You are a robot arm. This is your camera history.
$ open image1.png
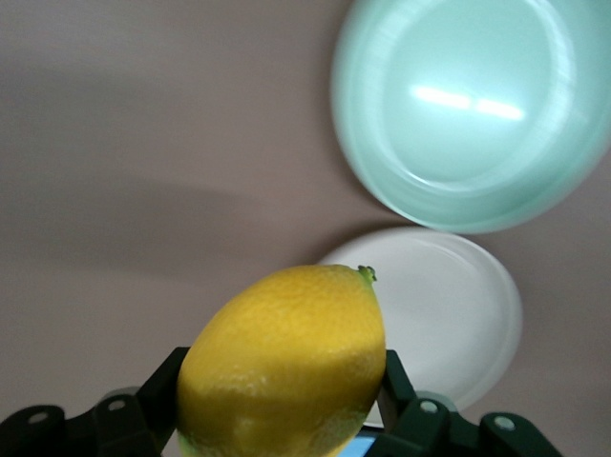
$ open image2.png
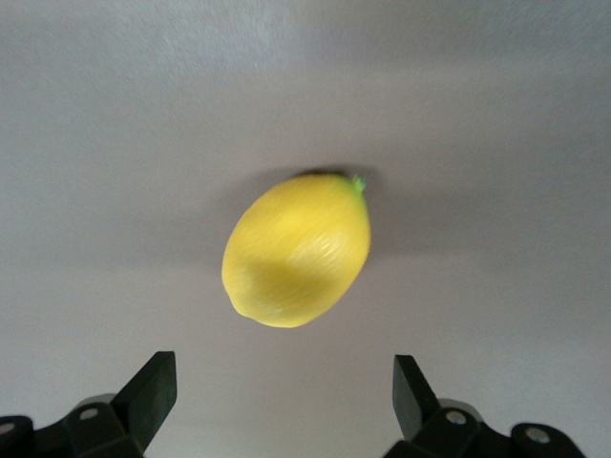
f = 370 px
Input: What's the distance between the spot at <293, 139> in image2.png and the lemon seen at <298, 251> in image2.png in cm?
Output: 5.8
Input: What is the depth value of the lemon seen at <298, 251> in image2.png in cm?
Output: 16.8
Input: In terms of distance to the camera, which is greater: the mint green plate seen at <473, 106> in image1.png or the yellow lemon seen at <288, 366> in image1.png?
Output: mint green plate
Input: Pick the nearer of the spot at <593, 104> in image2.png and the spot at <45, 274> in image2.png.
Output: spot at <593, 104> in image2.png
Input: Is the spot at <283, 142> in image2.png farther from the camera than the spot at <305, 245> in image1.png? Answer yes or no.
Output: no
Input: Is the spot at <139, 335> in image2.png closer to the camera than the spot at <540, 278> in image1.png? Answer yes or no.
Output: yes
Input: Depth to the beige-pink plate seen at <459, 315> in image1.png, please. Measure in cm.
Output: 33.1
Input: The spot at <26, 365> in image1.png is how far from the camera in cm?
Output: 30.2
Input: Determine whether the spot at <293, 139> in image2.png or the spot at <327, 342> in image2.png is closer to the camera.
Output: spot at <293, 139> in image2.png
